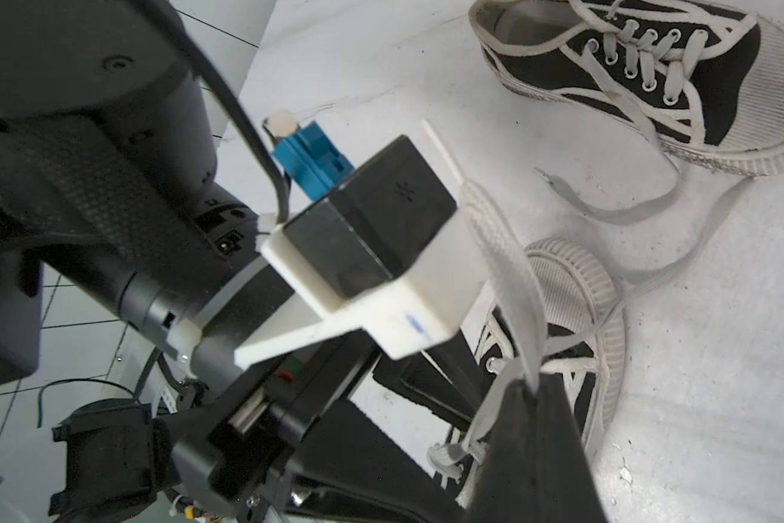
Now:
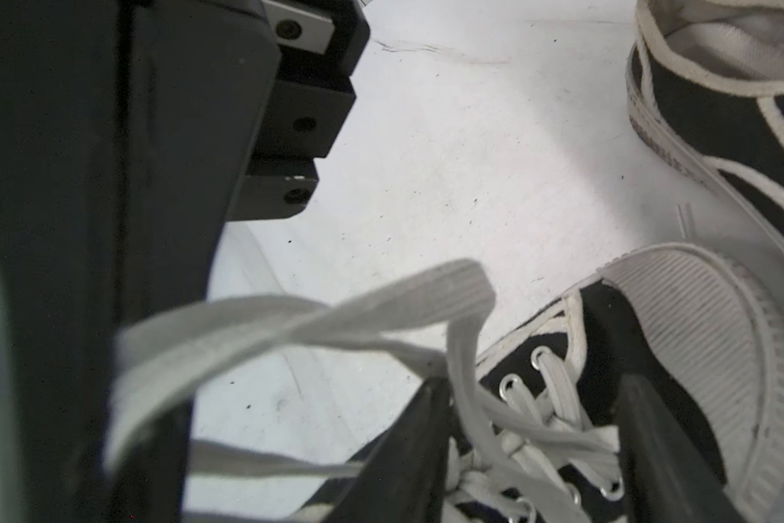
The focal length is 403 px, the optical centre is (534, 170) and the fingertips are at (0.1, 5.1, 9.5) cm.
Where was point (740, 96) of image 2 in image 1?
[550, 51]
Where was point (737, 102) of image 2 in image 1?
[551, 54]
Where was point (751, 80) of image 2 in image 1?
[552, 38]
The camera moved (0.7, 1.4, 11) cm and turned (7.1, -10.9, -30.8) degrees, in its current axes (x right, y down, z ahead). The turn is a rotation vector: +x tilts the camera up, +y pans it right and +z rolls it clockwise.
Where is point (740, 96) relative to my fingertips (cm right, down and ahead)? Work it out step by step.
Match in image 1: (550, 51)
Lens distortion: small, but non-square pixels can throw off triangulation
Estimated depth ≈ 16.0 cm
Right of the camera ≈ 8.2 cm
Down from the camera ≈ -2.7 cm
From the fingertips = (right, down, depth) − fingertips = (8.2, -2.7, 16.0) − (0.1, 5.1, 9.5) = (8.1, -7.8, 6.5) cm
Would closing now pinch that exact spot? no
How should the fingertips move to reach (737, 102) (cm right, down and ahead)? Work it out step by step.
Match in image 1: (551, 54)
Lens distortion: small, but non-square pixels can throw off triangulation
Estimated depth ≈ 16.0 cm
Right of the camera ≈ 8.1 cm
Down from the camera ≈ -2.5 cm
From the fingertips = (right, down, depth) − fingertips = (8.1, -2.5, 16.0) − (0.1, 5.1, 9.5) = (8.0, -7.6, 6.5) cm
Would closing now pinch that exact spot? no
